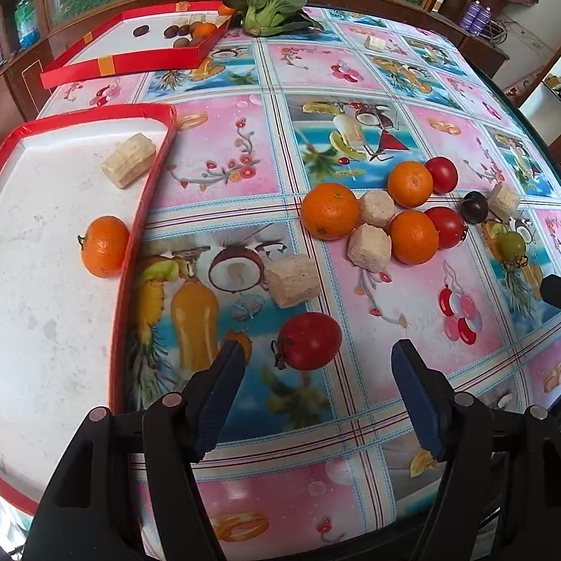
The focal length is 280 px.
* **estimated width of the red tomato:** 3.3 centimetres
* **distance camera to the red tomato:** 12.9 centimetres
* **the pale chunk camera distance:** 14.5 centimetres
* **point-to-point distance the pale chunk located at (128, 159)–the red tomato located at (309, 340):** 16.7 centimetres
